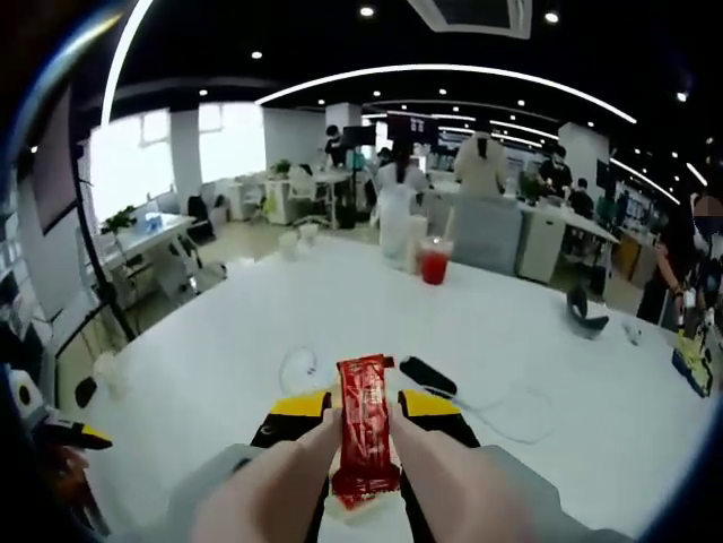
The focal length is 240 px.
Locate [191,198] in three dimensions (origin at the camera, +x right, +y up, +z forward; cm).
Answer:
(-171.1, 80.9, 179.6)

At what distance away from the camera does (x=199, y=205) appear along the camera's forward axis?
1821 millimetres

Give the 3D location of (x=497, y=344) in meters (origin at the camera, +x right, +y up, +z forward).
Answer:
(0.295, -0.142, 0.465)

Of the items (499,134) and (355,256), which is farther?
(499,134)

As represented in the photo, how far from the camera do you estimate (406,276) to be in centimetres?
73.1

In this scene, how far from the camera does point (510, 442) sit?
0.27m

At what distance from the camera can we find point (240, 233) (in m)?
3.51

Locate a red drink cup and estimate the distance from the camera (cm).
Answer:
(434, 263), 65.1 cm

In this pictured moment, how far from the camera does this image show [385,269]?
2.511ft

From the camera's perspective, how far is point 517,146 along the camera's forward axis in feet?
15.12

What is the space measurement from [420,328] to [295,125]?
20.894 feet

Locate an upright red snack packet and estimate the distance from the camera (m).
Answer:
[364,437], 0.103 m

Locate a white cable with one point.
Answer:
[484, 420]

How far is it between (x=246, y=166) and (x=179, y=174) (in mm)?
1620

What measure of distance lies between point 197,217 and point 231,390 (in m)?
2.11

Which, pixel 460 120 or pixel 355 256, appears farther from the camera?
pixel 460 120

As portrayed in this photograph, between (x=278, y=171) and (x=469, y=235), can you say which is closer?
(x=469, y=235)

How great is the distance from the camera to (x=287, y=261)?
0.83 meters

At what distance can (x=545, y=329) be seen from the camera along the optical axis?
0.49 metres

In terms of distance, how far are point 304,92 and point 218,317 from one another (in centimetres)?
590.0
